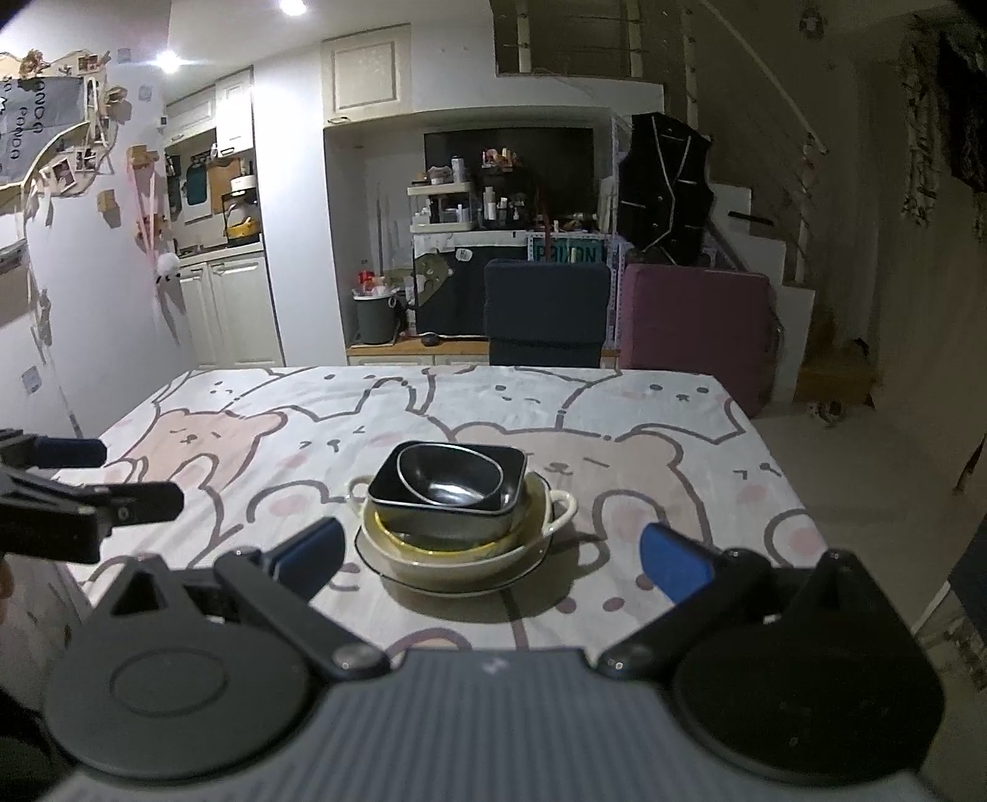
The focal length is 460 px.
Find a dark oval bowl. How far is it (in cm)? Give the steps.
Position in the image: (443, 474)
Edges: (398, 472), (503, 478)
Span in the image = √((503 - 398)² + (478 - 472)²) = 105 px
Physical span ≈ 10.1 cm
Depth = focal length · physical span / span in the image = 460 · 10.1 / 105 = 44.2 cm
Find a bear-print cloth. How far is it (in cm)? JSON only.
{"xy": [262, 452], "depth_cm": 62.7}
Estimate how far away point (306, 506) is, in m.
0.517
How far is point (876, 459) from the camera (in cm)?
175.2
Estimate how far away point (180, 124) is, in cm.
188.8
